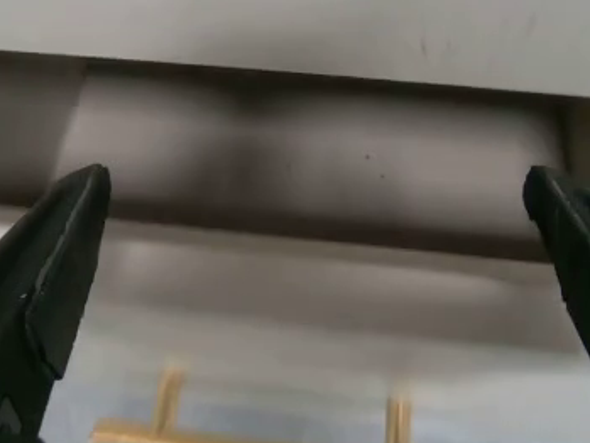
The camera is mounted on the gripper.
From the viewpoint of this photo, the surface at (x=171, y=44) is 165 millimetres away.
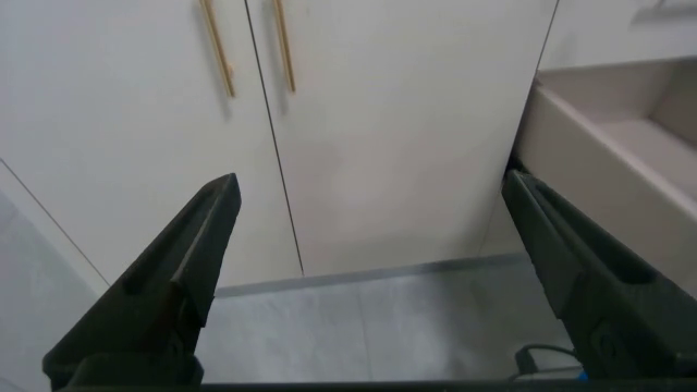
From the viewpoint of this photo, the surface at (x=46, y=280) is 610 millimetres away.
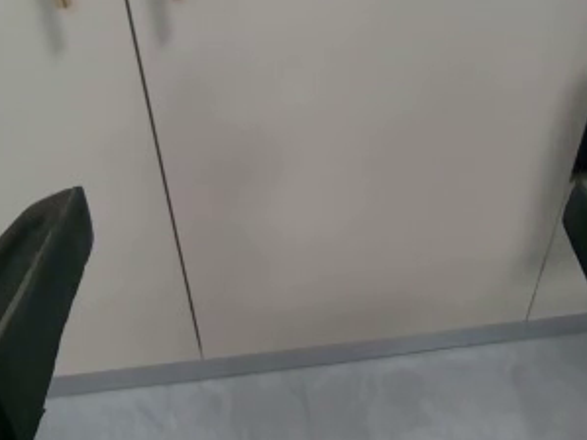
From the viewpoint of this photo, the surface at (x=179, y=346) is 762 millimetres away.
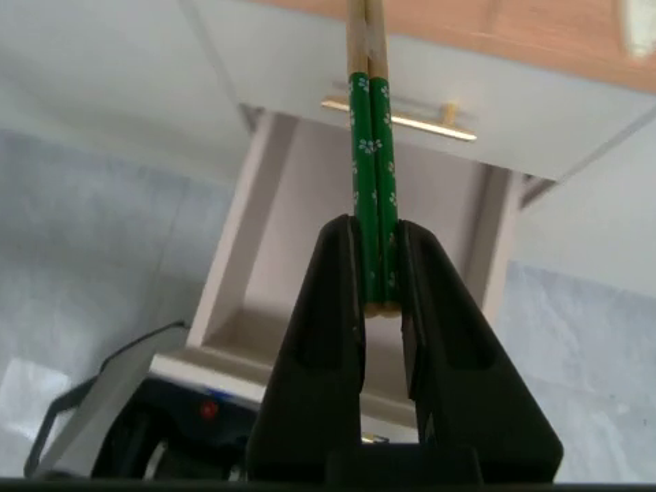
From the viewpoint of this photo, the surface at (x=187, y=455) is 822 millimetres away.
